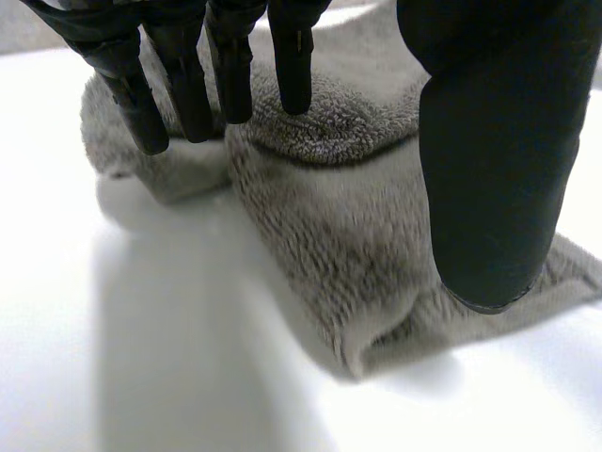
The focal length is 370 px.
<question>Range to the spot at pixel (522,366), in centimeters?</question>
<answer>21 cm</answer>
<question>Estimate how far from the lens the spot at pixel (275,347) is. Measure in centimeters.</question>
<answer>21 cm</answer>
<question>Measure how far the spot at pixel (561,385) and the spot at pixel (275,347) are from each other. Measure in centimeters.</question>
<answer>16 cm</answer>
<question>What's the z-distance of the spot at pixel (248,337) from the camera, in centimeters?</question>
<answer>21 cm</answer>
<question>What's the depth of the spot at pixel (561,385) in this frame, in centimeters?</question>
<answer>20 cm</answer>
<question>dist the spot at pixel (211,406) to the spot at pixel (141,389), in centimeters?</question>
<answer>4 cm</answer>
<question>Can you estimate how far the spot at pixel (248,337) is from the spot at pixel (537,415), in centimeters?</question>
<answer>16 cm</answer>
